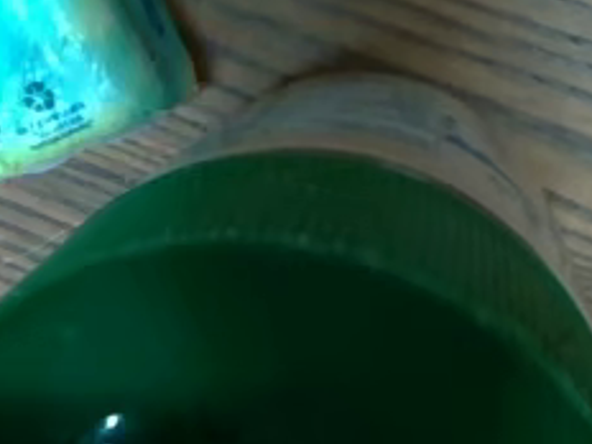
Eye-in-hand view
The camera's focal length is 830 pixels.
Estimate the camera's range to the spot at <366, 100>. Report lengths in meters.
0.120 meters
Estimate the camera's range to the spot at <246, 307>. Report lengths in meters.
0.064 meters
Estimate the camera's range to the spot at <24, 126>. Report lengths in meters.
0.123 meters
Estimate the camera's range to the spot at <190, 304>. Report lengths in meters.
0.065 meters
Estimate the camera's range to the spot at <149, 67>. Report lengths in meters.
0.125 meters
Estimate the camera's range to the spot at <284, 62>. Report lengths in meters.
0.143 meters
